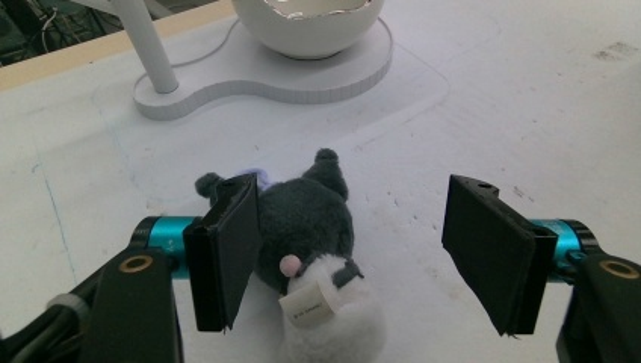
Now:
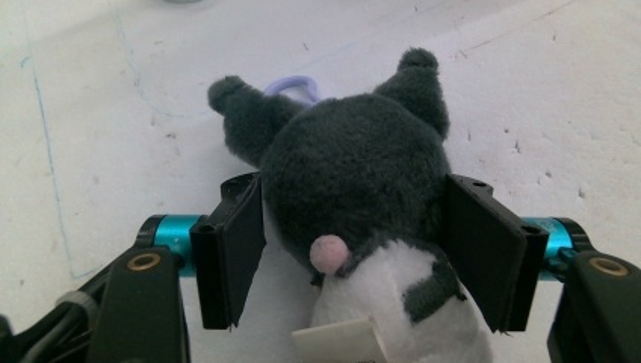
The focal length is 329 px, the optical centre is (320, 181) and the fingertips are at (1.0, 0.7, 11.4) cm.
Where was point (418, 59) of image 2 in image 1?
[325, 155]
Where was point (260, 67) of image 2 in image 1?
[225, 163]
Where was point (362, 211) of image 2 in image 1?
[305, 240]
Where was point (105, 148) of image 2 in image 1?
[110, 228]
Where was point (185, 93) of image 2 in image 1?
[171, 183]
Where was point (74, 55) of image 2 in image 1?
[79, 161]
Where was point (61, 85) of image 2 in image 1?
[69, 184]
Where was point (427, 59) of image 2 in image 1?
[331, 155]
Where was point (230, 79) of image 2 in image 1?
[210, 175]
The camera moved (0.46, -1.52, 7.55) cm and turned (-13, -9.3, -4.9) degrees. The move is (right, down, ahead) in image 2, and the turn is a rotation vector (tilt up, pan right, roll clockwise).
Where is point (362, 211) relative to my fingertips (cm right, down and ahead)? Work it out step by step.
Same point in image 1: (305, 240)
Lens distortion: small
Corrected for the turn = (305, 240) rotated by (13, 9.3, 4.9) degrees = (357, 166)
Parallax in y = 166 - 211 = -45 px
Pixels from centre = 166 - 181 = -15 px
Depth = (focal length · move down - pixels from centre · move ahead) / parallax = (329 · (-1.52) - (-15) · 7.55) / (-45) = (-500.08 - (-113.25)) / (-45) = -386.83 / (-45) = 8.6 cm
Right of the camera = (x - centre x) · depth / focal length = (362 - 320) · 8.6 / 329 = 1.1 cm
Down from the camera = (y - centre y) · depth / focal length = (211 - 181) · 8.6 / 329 = 0.8 cm
Offset = (right, down, depth) - fingertips = (1.1, 0.8, 8.6) - (1.0, 0.7, 11.4) = (0.1, 0.1, -2.8) cm
Is that point where the fingertips would close? maybe
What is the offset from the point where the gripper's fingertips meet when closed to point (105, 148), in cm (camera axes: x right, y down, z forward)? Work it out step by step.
Same point in image 1: (110, 228)
Lens distortion: small
Corrected for the turn = (110, 228) rotated by (13, 9.3, 4.9) degrees = (179, 138)
Parallax in x = 179 - 105 = 74 px
Pixels from centre = 179 - 320 = -141 px
Depth = (focal length · move right - pixels from centre · move ahead) / parallax = (329 · 0.46 - (-141) · 7.55) / 74 = (151.34 - (-1064.55)) / 74 = 1215.89 / 74 = 16.4 cm
Right of the camera ≈ -10.9 cm
Down from the camera ≈ -1.6 cm
Offset = (right, down, depth) - fingertips = (-10.9, -1.6, 16.4) - (1.0, 0.7, 11.4) = (-11.9, -2.3, 5.0) cm
Is that point where the fingertips would close? no
